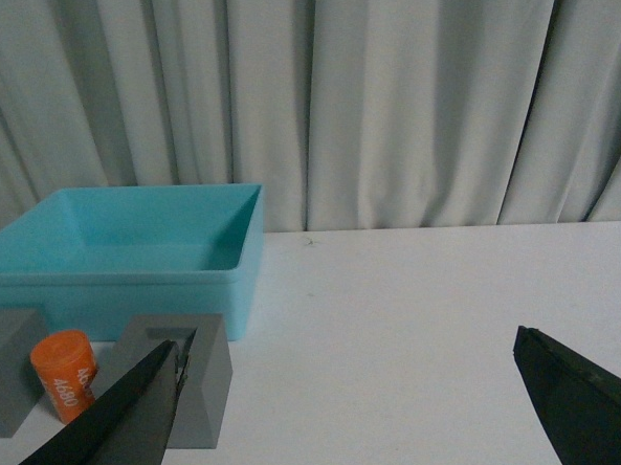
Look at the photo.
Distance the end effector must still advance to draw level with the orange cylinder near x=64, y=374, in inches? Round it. 7 in
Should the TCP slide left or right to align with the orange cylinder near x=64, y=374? left
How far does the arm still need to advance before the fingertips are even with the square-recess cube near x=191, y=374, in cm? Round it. 16 cm
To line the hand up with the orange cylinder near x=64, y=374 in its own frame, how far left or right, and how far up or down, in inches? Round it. 8 in to the left and 8 in down
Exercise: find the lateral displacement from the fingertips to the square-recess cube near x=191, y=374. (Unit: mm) 94 mm to the left
